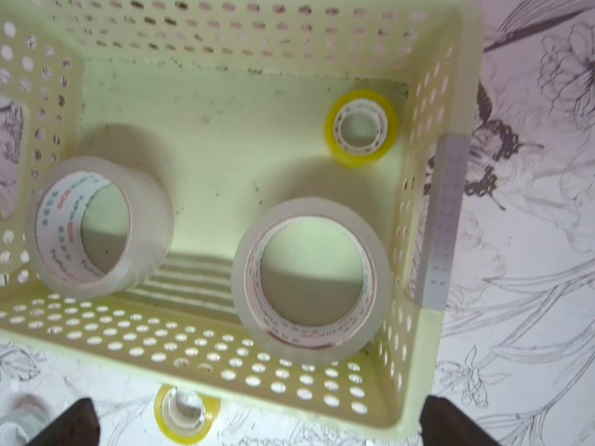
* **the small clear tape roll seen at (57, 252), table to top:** 5 cm
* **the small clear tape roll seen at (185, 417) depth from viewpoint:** 27 cm
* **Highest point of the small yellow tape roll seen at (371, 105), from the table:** 2 cm
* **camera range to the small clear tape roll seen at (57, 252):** 26 cm
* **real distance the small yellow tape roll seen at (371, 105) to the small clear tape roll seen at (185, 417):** 26 cm
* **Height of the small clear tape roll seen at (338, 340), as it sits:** 5 cm
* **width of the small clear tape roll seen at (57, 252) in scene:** 10 cm
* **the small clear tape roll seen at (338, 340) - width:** 10 cm
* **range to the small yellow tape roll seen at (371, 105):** 23 cm
